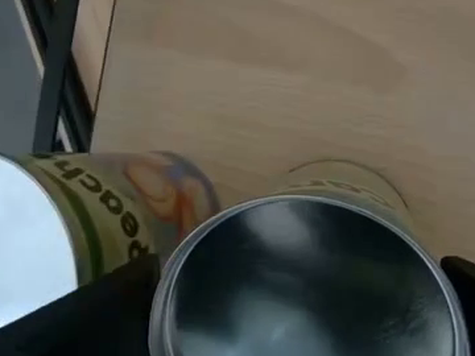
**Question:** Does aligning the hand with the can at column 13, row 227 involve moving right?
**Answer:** no

